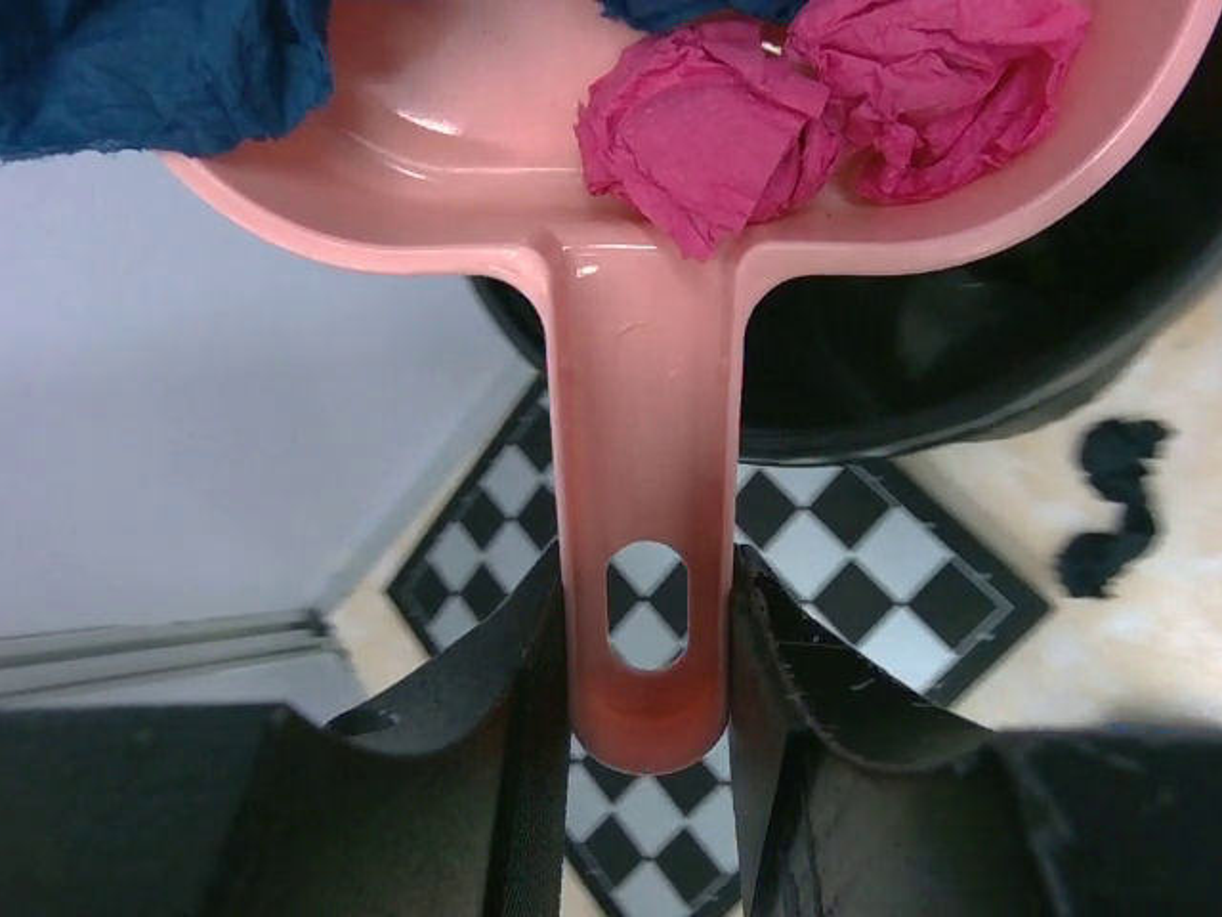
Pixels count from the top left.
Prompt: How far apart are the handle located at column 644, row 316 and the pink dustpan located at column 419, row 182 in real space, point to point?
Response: They're about 42 mm apart.

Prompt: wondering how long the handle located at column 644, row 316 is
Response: Best guess, 81 mm.

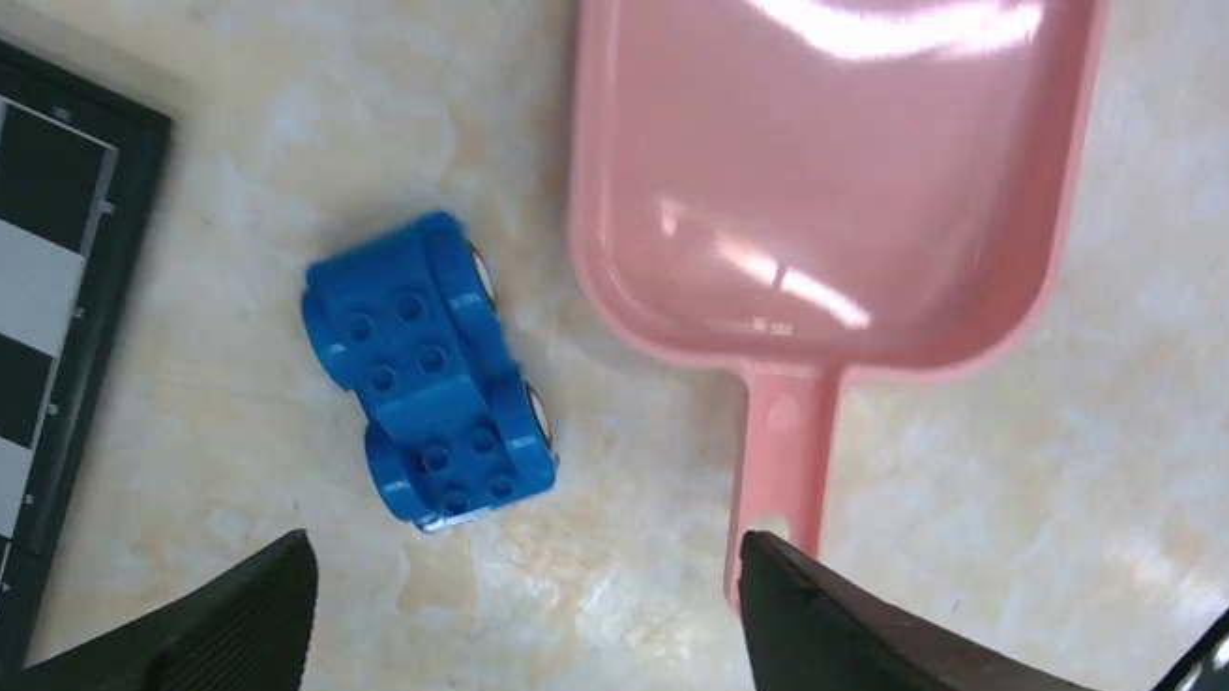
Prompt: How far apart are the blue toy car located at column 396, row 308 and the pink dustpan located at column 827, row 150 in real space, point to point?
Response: They're about 140 mm apart.

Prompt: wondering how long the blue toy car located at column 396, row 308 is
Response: Best guess, 92 mm.

